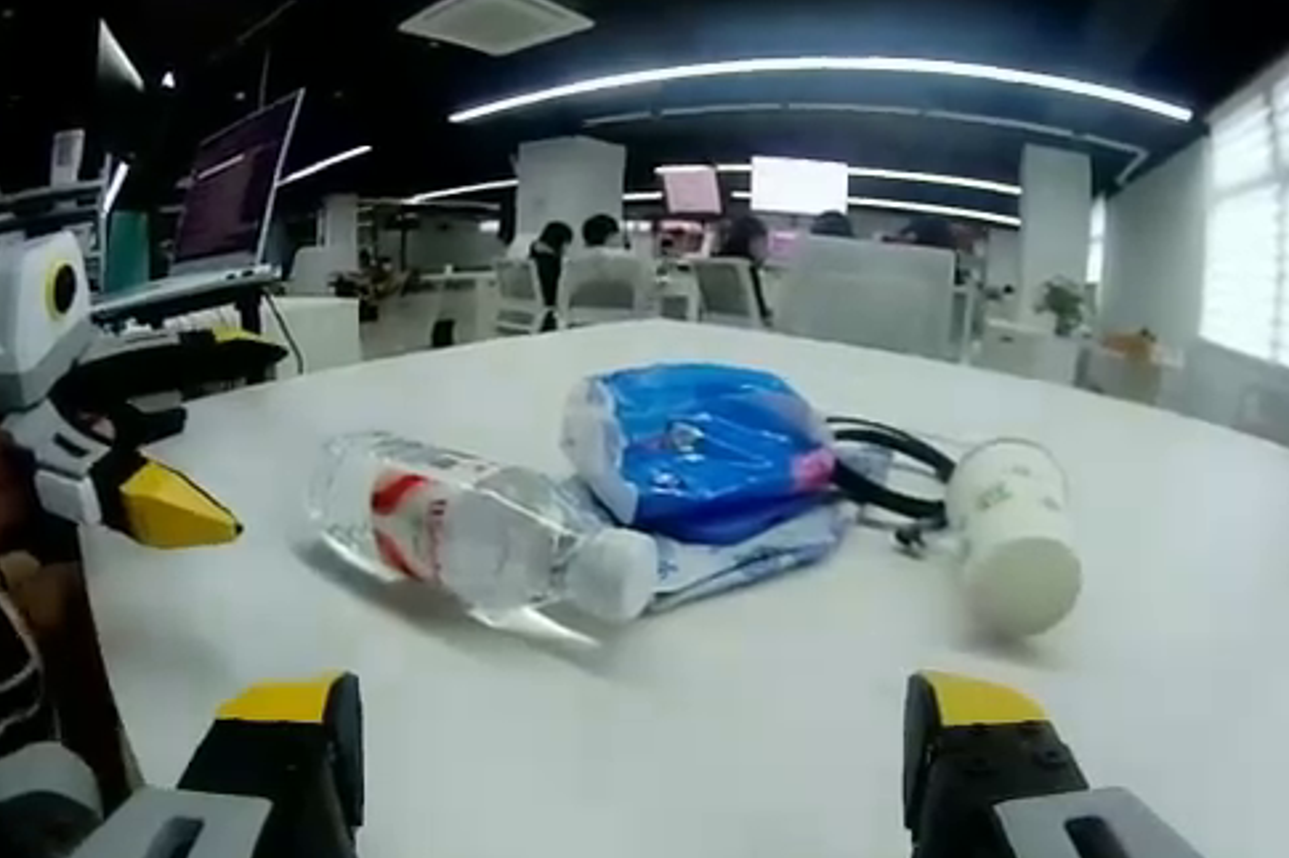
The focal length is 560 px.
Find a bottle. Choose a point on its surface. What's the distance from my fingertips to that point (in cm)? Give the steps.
Where the fingertips would meet: at (674, 659), depth ≈ 12.8 cm
Bottle: at (485, 529), depth ≈ 20.2 cm
Ahead = object depth - fingertip depth = 20.2 - 12.8 = 7.4 cm
Right of the fingertips ≈ -6.4 cm
Down from the fingertips ≈ -1.8 cm
Total distance = √(ahead² + right² + down²) = √(7.4² + (-6.4)² + (-1.8)²) = 9.9 cm
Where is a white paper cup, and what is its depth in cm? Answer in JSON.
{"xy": [1005, 500], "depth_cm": 20.3}
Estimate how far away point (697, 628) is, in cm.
21.9
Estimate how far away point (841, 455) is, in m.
0.344
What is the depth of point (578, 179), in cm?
462.0
